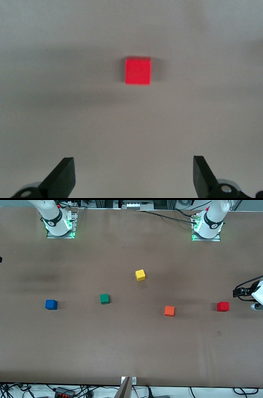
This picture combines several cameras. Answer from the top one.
wrist camera: gripper needs up or down to point at the red block at pixel (137, 71)? Answer: The gripper, to aim squarely at the red block at pixel (137, 71), must move in the image up.
Looking down the gripper's axis, how far ahead of the tips is the red block at pixel (137, 71)? Answer: The remaining forward travel before the fingers are even with the red block at pixel (137, 71) is 9.0 inches.
